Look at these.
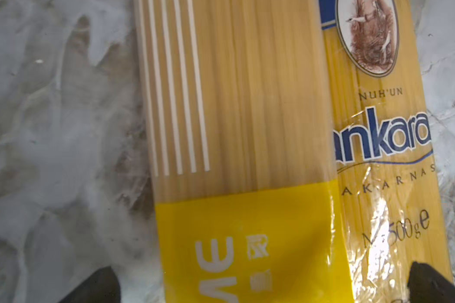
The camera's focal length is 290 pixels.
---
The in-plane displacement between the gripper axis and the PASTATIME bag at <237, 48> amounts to 1.1cm left and 5.7cm up.
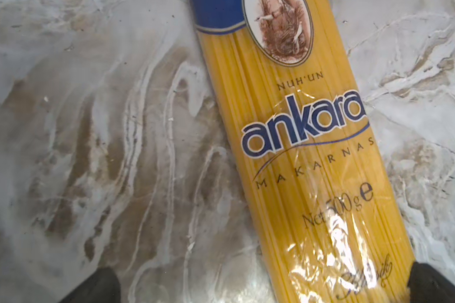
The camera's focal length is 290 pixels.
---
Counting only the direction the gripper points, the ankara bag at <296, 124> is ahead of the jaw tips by 7.5cm.
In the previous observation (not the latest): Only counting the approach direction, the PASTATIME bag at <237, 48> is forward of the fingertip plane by 6.4cm.
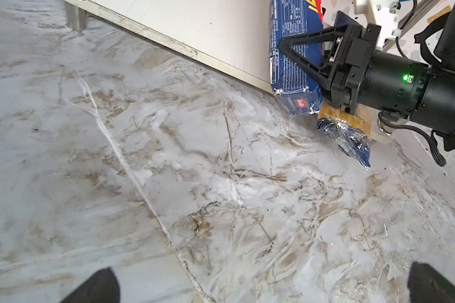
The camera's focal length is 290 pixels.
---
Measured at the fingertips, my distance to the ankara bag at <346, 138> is 30.6cm.
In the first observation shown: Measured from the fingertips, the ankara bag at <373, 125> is 9.0cm away.
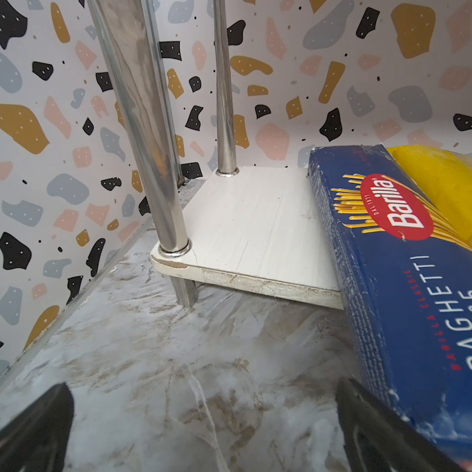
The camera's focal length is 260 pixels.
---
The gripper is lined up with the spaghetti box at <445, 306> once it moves 10.6cm right and 1.5cm up.
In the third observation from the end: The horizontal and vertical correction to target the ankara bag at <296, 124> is 1.8cm right and 1.6cm up.
